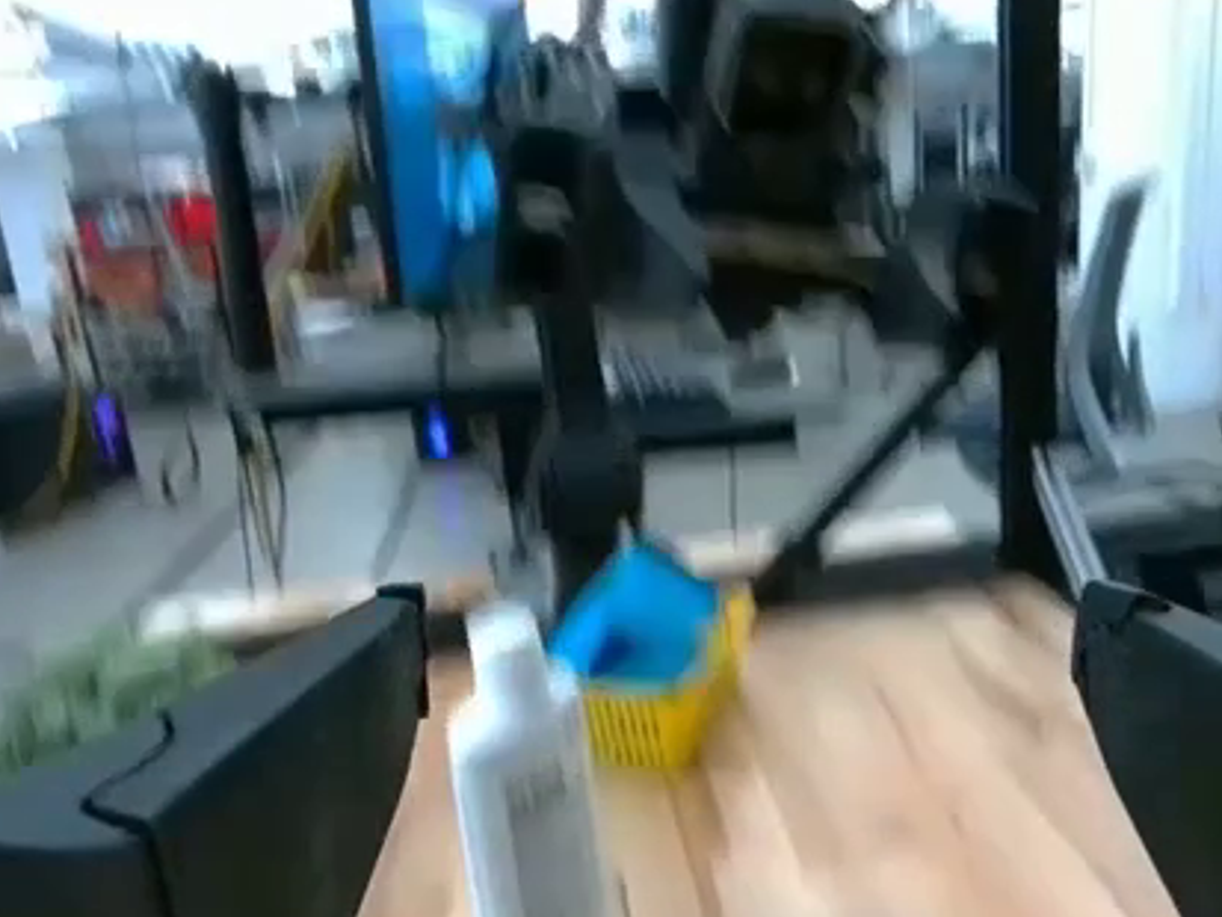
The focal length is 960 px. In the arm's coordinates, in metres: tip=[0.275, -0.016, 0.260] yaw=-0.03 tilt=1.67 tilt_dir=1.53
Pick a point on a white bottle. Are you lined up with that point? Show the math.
White bottle: at (519, 729)
Where the gripper would land if it went straight down: below the image
Gap right in the image ≈ -0.080 m
Gap up in the image ≈ 0.219 m
Image right, in the arm's axes = (cos(yaw), sin(yaw)) = (cos(-0.03), sin(-0.03)) = (1.000, -0.030)
Image up, in the arm's axes = (-sin(yaw), cos(yaw)) = (0.030, 1.000)
Move = gap right × image right + gap up × image up = -0.080 × (1.000, -0.030) + 0.219 × (0.030, 1.000) = (-0.073, 0.221) m
Goal = tip + move = (0.275, -0.016) + (-0.073, 0.221) = (0.202, 0.205) m
Distance to move = √((-0.073)² + 0.221²) = 0.233 m
Lined up (within 0.02 m)? 0.233 ≥ 0.02, so no
